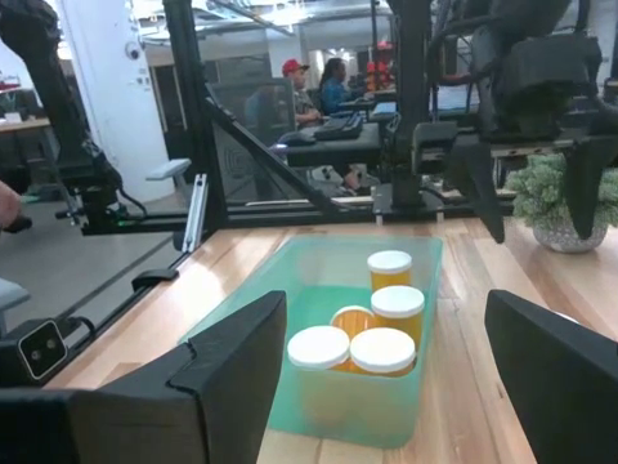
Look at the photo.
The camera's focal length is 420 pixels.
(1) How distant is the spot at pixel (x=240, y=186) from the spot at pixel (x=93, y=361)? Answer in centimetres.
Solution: 45.1
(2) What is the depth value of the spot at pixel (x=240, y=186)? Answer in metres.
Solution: 0.826
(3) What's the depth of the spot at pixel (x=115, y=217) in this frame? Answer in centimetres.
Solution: 86.7
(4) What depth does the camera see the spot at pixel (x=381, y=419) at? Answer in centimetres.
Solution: 27.9
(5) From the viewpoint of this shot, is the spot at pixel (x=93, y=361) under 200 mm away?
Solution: No.
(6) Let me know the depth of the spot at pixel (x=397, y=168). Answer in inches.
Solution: 28.6
